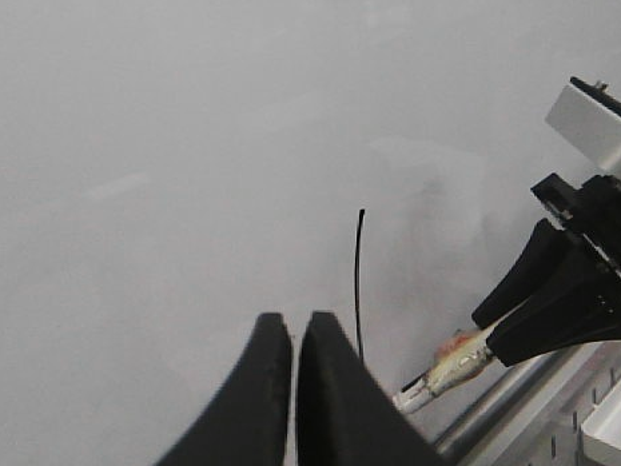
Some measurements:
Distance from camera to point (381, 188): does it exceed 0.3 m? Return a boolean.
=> True
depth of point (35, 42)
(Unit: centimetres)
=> 23.8 cm
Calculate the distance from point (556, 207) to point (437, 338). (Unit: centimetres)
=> 12.2 cm
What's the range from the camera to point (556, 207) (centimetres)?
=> 36.8 cm
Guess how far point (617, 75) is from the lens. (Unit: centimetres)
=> 57.8 cm
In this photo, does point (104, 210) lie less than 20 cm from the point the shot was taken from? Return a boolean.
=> False
